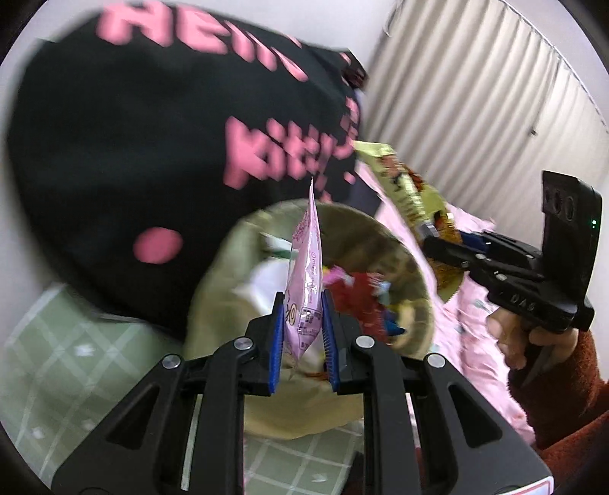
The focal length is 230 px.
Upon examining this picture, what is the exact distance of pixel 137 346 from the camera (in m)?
0.17

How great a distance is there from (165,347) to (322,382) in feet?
0.54

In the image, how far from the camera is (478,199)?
1591mm

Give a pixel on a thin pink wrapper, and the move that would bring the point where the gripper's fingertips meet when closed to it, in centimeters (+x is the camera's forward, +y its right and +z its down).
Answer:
[306,282], offset (-1.5, 0.3, -1.6)

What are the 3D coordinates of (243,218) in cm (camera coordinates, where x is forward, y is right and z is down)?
(25.1, -6.5, -2.8)

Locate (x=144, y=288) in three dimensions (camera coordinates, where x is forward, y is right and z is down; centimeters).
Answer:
(17.7, -14.5, 4.1)

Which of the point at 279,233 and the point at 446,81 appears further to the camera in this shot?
the point at 446,81

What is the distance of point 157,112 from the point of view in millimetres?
131

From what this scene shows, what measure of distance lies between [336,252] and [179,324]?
22.2cm

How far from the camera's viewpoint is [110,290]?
0.15 m

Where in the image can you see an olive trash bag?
[228,305]

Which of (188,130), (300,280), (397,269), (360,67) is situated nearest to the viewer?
(300,280)

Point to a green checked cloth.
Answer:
(57, 362)

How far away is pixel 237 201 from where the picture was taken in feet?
0.76

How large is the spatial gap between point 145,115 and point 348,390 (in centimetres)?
20.5

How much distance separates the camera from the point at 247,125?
0.678ft

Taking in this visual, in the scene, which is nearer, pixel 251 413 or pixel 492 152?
pixel 251 413

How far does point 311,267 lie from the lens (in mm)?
121

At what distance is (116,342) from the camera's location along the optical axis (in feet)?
0.51

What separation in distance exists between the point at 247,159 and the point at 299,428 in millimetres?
273

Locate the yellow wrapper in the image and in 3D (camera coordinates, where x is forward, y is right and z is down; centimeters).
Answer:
[400, 183], at (17.6, 8.0, -5.0)
